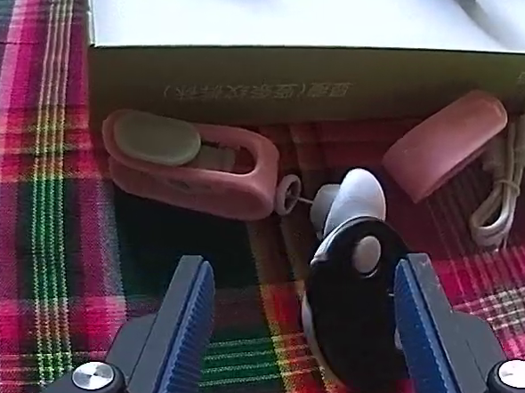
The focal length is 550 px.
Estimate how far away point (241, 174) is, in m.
0.145
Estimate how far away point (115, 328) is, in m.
0.127
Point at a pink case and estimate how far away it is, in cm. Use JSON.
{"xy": [454, 133], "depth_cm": 17.1}
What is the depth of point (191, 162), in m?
0.142
